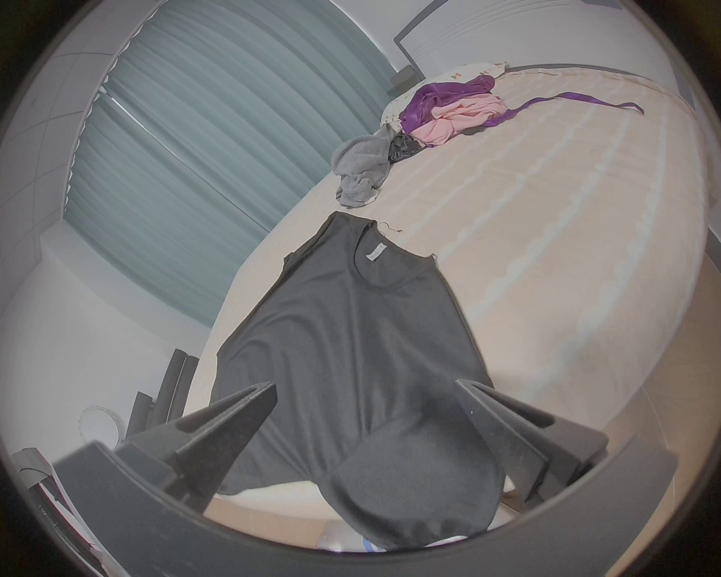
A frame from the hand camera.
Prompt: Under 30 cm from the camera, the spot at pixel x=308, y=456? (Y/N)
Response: Y

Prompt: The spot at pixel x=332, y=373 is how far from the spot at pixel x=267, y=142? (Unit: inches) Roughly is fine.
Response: 66

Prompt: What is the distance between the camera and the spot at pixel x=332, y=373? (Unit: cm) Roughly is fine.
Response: 21

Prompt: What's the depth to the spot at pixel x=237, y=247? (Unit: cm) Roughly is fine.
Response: 162

